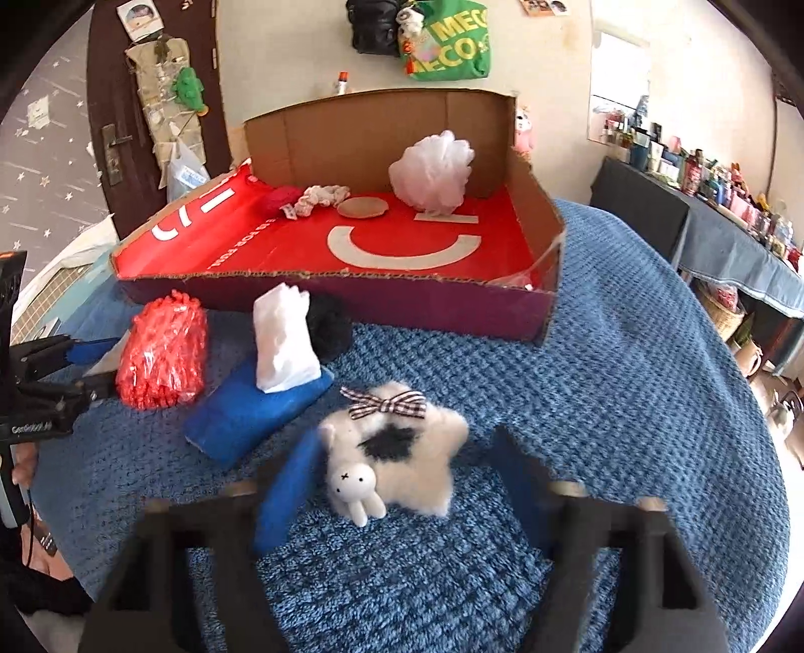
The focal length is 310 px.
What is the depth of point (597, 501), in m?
0.062
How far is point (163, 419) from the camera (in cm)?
13.2
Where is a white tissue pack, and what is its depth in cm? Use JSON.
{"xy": [284, 343], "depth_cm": 12.8}
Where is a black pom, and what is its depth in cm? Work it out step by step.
Pixel: (328, 326)
Edges: (322, 294), (338, 357)
Apparent size = sqrt((338 - 322)^2 + (357 - 294)^2) = 65 px
Physical size: about 3.3 cm
Distance = focal length * physical size / apparent size = 310 * 3.3 / 65 = 15.7 cm
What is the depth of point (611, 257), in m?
0.241
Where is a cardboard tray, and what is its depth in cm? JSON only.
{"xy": [352, 297], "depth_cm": 15.4}
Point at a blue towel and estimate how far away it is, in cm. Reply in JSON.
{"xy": [628, 376], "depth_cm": 14.0}
